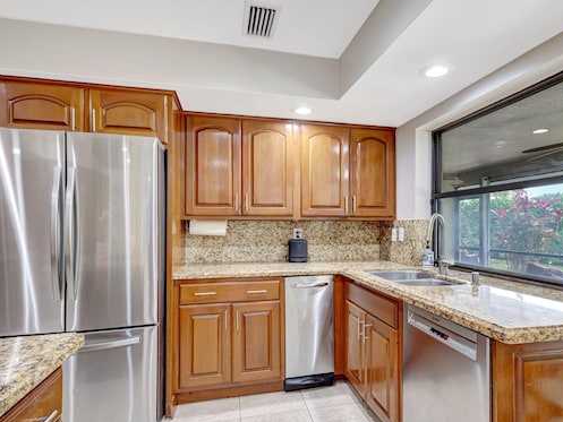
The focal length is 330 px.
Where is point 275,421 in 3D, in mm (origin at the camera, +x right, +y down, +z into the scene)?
(-32, 1404, 2142)

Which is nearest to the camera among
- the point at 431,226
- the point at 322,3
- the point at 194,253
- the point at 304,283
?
the point at 322,3

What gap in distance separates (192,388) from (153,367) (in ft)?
1.53

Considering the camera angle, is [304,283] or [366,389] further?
[304,283]

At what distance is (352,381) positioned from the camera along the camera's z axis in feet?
7.87

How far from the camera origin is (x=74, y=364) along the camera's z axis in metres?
1.96

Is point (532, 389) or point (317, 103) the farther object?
point (317, 103)

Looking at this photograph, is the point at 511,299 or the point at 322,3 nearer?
the point at 511,299

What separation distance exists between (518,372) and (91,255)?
216 centimetres

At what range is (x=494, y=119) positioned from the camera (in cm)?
217

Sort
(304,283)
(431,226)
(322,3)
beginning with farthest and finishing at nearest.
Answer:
(304,283), (431,226), (322,3)

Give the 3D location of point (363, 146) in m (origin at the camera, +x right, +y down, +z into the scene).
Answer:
(0.77, -0.61, 3.04)

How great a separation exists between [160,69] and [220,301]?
5.34ft

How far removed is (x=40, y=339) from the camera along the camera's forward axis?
42.0 inches

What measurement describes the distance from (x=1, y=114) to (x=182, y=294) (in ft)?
5.11

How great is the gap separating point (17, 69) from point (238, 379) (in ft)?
7.99

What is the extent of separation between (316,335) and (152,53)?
2306 millimetres

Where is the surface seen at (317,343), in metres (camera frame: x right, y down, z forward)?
(0.30, 1.06, 2.56)

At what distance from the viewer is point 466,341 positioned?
1.24 m

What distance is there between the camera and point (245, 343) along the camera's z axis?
2.47 metres

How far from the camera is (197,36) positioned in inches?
85.4

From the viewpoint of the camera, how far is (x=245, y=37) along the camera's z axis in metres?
2.15

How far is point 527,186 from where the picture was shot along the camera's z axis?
1832mm
